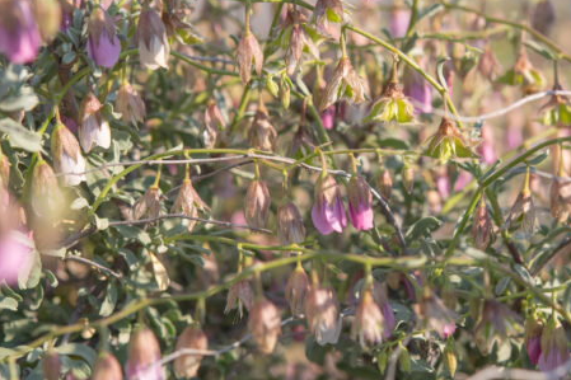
Before I do anything, I need to know how wide the brown dried bud at column 190, row 359 is. 0.2 in or so.
how long is the brown dried bud at column 190, row 359 Estimated 0.4 in.
